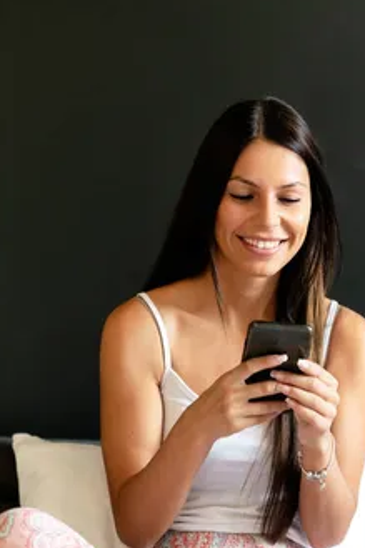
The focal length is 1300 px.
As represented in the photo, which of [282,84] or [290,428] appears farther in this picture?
[282,84]

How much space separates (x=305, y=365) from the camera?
6.55 ft

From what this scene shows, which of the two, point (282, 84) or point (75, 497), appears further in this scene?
point (282, 84)

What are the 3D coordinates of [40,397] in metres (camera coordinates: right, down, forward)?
(-0.33, 0.29, 3.05)

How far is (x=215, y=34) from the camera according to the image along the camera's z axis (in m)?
3.12

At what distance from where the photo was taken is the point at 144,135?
3.10 metres

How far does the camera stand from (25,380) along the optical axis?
3057 millimetres

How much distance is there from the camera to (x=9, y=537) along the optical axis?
1822 mm

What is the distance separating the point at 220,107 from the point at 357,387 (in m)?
1.01

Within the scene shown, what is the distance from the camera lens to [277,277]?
8.02ft

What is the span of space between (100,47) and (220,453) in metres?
1.26

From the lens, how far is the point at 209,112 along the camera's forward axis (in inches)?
122

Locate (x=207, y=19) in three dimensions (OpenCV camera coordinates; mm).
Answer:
(60, -612, 3124)

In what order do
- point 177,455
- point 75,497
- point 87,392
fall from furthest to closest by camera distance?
point 87,392
point 75,497
point 177,455

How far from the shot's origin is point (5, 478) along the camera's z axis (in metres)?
2.68

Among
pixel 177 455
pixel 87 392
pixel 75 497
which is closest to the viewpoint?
pixel 177 455

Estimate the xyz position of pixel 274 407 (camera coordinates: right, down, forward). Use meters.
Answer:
(0.14, 0.21, 2.04)

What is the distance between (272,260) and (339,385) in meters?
0.25

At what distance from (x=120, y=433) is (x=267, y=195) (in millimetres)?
480

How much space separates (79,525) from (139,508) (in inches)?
16.2

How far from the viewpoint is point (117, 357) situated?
7.44ft

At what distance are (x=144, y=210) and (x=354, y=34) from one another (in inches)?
26.2

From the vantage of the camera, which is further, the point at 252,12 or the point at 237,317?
the point at 252,12
